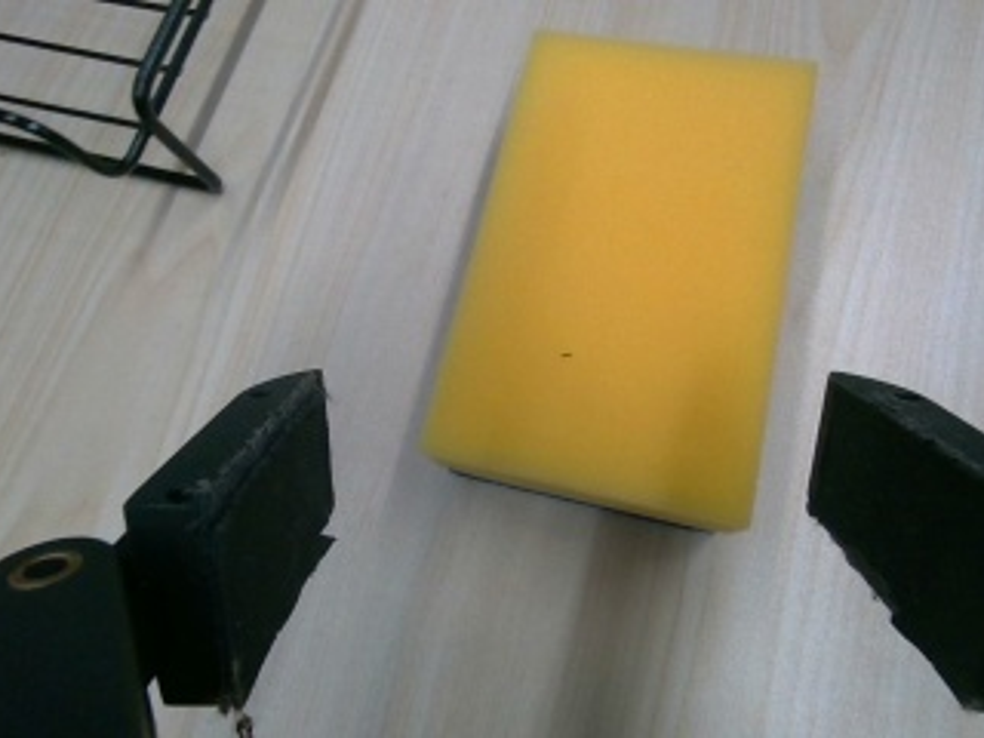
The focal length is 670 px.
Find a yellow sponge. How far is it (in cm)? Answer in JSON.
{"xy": [607, 376], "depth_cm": 14.0}
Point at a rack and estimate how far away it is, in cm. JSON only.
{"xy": [35, 75], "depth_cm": 22.4}
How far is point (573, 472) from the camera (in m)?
0.136
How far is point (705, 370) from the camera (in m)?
0.139
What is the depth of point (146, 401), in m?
0.188
